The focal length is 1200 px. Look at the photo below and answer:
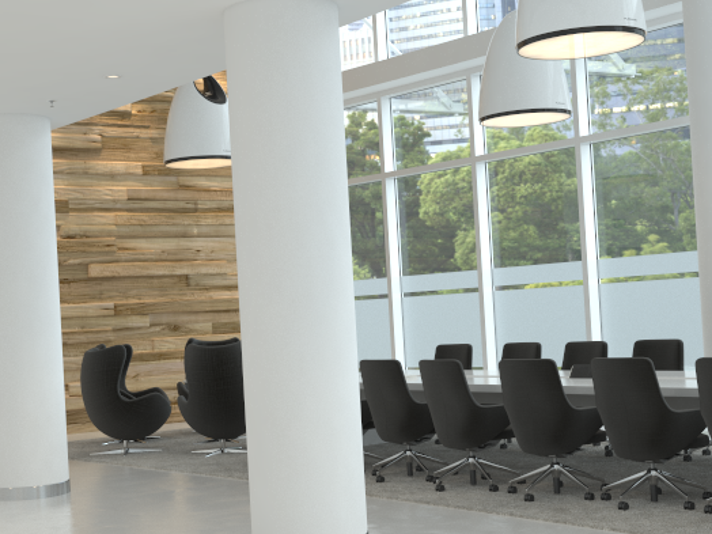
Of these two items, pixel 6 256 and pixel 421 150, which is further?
pixel 421 150

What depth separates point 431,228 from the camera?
15845mm

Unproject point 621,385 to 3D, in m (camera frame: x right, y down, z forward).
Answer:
(1.67, 0.75, 7.71)

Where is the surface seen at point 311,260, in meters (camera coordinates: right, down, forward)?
(-0.24, -0.04, 6.58)

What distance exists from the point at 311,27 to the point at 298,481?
2.49 meters

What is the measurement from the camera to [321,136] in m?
6.66

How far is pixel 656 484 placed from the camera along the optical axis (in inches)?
309

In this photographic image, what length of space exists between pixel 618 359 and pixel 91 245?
934cm

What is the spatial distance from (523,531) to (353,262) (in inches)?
391

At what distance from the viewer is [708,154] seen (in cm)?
1177

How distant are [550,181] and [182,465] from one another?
5.85 metres

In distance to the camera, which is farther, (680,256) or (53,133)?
(53,133)

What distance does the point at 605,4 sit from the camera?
8021 millimetres

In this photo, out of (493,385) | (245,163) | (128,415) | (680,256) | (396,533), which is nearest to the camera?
(245,163)

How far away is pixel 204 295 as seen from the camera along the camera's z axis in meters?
16.5

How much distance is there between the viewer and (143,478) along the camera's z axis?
10.4m

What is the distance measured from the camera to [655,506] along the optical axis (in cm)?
775

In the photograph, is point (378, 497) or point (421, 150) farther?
point (421, 150)

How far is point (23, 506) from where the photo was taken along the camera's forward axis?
358 inches

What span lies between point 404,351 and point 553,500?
8.13 meters

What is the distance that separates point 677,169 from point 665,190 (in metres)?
0.27

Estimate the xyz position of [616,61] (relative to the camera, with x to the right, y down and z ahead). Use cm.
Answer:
(289, -228, 1370)

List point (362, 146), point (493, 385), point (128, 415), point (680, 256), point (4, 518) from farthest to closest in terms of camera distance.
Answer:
point (362, 146) → point (680, 256) → point (128, 415) → point (493, 385) → point (4, 518)
